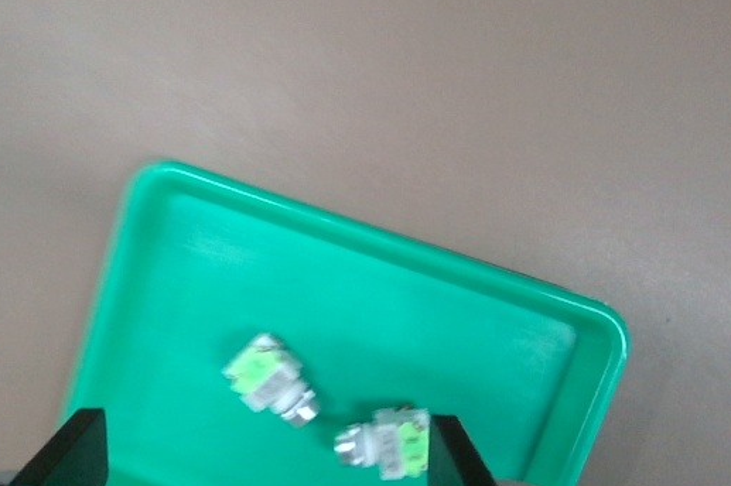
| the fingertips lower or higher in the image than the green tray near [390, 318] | Lower |
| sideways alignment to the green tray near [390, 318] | Right 7.0 centimetres |
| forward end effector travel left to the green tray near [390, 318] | 21.3 centimetres |
